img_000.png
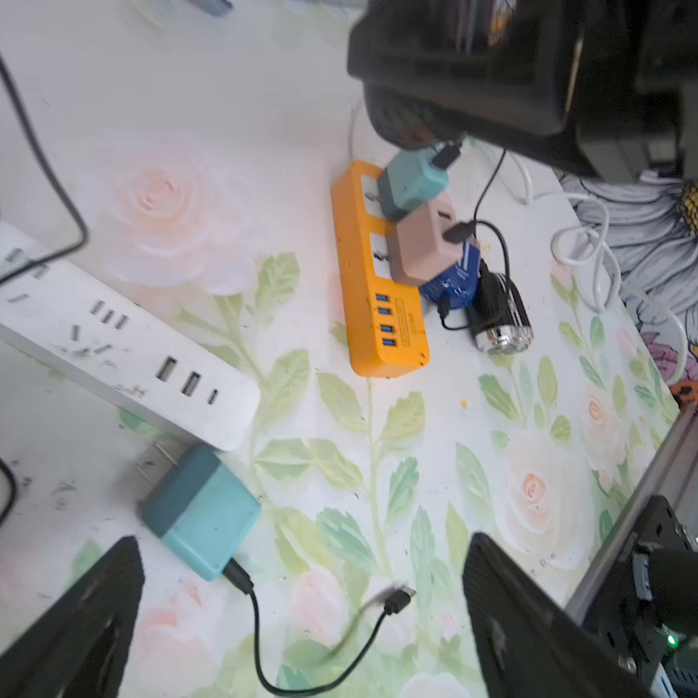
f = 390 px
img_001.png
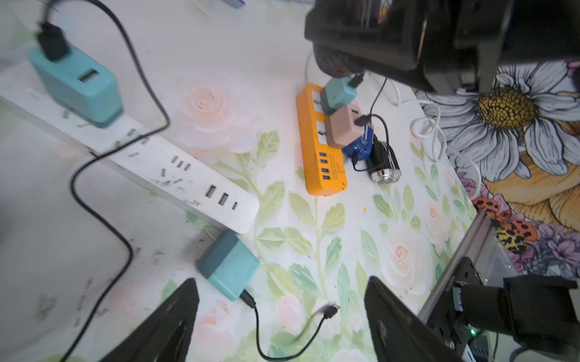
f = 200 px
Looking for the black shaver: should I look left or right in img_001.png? Right
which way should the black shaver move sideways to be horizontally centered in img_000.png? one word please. Left
